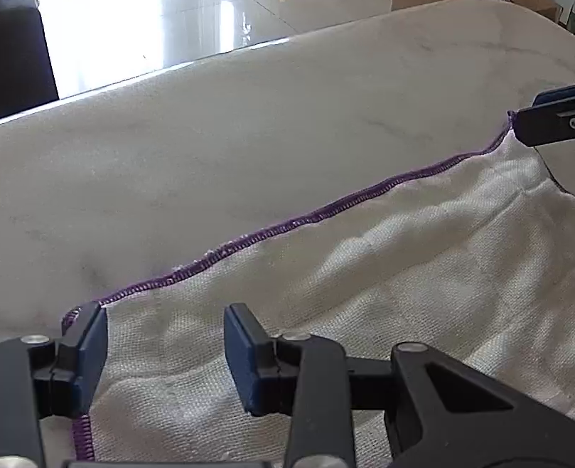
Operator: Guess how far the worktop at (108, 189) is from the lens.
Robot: 253 mm.
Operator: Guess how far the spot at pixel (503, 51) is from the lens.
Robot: 392 mm.
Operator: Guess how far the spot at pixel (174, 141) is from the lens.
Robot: 283 mm.
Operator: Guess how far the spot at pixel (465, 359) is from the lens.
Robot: 210 mm.
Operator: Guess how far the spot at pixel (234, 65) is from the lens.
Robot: 339 mm.
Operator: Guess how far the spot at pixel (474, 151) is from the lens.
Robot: 300 mm.
